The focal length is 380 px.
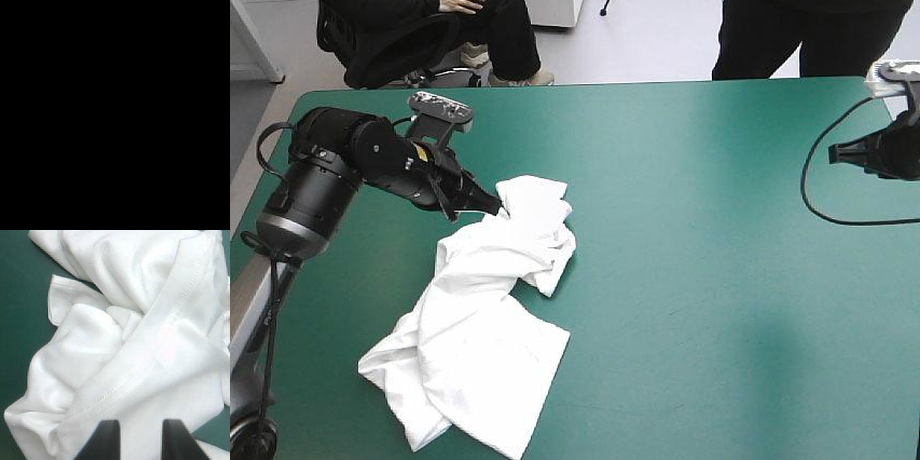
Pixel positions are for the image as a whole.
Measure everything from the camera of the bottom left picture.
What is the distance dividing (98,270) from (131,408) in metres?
0.114

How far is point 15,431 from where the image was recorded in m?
0.302

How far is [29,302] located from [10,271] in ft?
0.105

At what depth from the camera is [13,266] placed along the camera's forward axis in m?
0.340

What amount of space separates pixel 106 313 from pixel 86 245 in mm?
57

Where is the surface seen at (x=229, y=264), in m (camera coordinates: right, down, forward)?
(0.102, -0.072, 0.332)

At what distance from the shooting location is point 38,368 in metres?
0.298

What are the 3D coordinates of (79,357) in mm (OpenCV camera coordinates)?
(-26, 10, 285)

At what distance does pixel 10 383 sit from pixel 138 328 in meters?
0.130

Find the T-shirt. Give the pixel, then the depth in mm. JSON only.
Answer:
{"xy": [151, 320], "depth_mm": 269}

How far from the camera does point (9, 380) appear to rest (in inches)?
13.03

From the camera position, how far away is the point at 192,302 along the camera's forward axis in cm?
27.2

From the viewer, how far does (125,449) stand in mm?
268

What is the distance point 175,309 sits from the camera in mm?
271

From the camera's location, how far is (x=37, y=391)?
29.4cm
